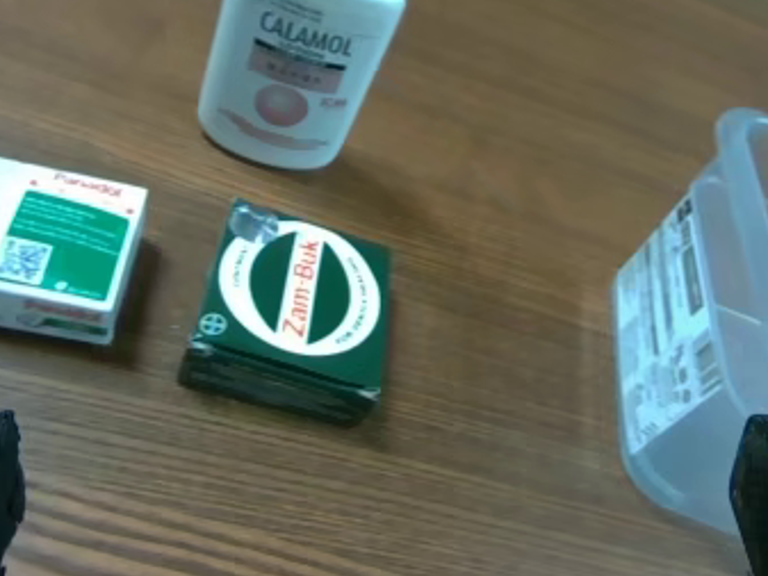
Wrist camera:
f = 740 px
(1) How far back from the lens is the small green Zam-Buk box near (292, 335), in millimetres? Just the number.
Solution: 233
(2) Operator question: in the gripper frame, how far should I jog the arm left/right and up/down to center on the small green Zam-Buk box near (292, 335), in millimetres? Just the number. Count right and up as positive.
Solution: [-27, -71]
